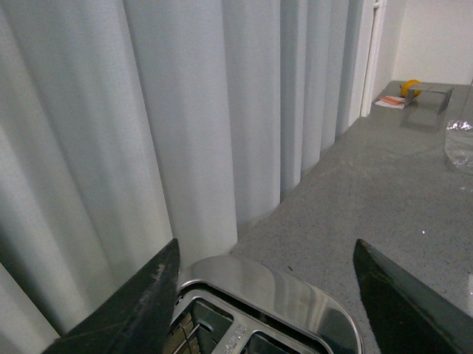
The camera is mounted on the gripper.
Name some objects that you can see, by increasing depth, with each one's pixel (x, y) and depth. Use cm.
grey curtain: [128, 127]; 29.9 cm
metal stand: [446, 90]; 100.5 cm
yellow tape roll: [406, 86]; 107.0 cm
orange and white packet: [387, 101]; 107.3 cm

